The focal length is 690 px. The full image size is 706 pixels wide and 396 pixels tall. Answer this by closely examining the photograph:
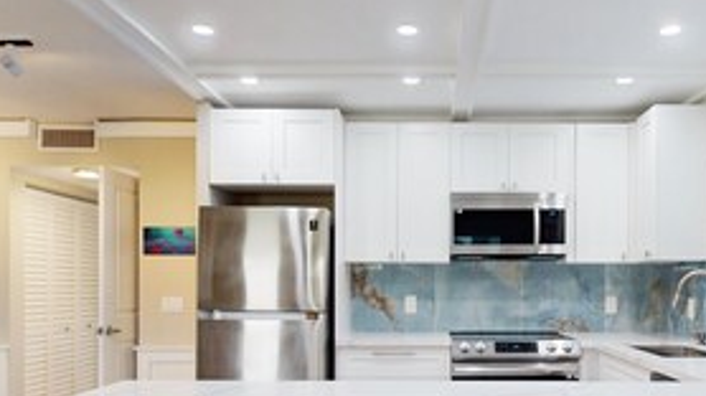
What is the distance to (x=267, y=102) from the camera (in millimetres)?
4463

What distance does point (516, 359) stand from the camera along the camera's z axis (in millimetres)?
3910

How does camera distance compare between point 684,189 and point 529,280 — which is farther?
point 529,280

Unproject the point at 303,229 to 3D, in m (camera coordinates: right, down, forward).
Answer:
(-0.27, 0.20, 4.14)

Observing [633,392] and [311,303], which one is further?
[311,303]

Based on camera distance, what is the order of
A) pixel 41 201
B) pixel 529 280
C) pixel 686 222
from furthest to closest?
pixel 41 201
pixel 529 280
pixel 686 222

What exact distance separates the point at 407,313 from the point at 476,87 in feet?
5.43

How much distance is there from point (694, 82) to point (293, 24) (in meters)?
2.20

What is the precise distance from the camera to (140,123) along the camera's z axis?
5327mm

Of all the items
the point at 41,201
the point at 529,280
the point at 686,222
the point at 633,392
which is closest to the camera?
the point at 633,392

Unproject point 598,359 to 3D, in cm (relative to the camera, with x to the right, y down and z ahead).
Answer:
(140, 92, 374)

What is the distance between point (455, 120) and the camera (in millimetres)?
4563

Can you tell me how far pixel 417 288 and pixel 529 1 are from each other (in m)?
2.39

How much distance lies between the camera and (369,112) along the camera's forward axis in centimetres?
464

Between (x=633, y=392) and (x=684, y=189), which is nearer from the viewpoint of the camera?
(x=633, y=392)

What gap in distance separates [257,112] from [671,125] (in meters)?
2.50

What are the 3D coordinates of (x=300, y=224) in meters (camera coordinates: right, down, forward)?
(-0.28, 0.17, 4.14)

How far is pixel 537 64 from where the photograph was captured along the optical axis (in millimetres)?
3587

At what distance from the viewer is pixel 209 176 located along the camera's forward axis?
175 inches

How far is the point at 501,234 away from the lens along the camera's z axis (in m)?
4.32

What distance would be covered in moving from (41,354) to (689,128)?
4722 mm

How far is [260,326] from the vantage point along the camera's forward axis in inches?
159

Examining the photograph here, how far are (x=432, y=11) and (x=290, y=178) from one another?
167 centimetres
